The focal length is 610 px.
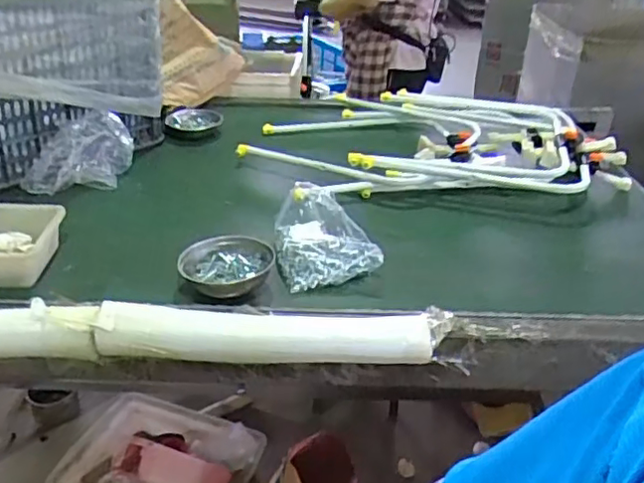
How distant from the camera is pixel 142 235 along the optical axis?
1.219 m

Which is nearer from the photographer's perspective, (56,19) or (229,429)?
(56,19)

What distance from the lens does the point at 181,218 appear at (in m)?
1.295

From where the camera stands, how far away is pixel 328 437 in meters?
1.533

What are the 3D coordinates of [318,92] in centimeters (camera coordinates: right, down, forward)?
(-1.5, -62.3, 257.9)

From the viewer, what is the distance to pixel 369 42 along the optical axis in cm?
247.1

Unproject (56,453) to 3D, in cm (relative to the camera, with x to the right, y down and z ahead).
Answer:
(-80.0, 63.8, 185.0)

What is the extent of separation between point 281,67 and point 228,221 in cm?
108.1

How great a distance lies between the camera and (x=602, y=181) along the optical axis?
1427 millimetres

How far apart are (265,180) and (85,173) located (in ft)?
1.320

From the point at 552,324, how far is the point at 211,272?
1.833 feet

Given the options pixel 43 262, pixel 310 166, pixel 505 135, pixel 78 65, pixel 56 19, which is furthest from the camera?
pixel 505 135

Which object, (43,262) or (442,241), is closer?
(43,262)

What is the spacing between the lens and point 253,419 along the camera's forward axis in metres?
1.979

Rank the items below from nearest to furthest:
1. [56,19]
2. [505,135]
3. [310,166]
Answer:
1. [56,19]
2. [310,166]
3. [505,135]

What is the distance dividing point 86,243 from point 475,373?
726 millimetres

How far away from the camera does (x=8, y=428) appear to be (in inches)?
76.07

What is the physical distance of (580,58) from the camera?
2552mm

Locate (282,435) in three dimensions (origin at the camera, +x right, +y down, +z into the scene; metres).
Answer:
(-0.129, 0.637, 2.015)

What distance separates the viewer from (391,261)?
111.7cm

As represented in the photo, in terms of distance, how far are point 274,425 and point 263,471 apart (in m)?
0.168

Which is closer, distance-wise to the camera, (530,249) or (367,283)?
(367,283)

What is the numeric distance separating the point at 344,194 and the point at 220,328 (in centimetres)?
57.1
